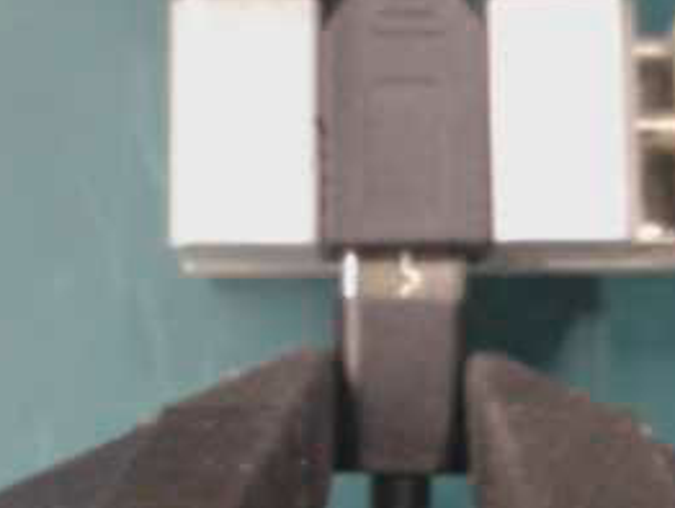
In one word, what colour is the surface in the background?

Teal

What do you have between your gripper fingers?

A dark cable connector

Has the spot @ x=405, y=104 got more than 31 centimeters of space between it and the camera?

no

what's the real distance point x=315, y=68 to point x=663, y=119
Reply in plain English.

Between point x=315, y=68 and point x=663, y=119, the distance is 3.7 centimeters.

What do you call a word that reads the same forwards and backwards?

A palindrome

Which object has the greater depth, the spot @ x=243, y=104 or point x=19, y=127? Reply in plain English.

For the spot @ x=243, y=104 versus point x=19, y=127, the deeper object is point x=19, y=127.

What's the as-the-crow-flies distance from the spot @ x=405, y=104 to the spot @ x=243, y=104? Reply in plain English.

The straight-line distance between the spot @ x=405, y=104 and the spot @ x=243, y=104 is 1.6 centimeters.

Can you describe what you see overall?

Two dark gripper fingers are around a dark cable plug with a metallic end, which meets a dark grey rectangular part. That part sits between two white sections of a fixture, with a teal surface behind. The picture is rather blurry, and some shiny metallic parts show at the right edge.

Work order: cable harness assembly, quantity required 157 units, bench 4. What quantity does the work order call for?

157 units

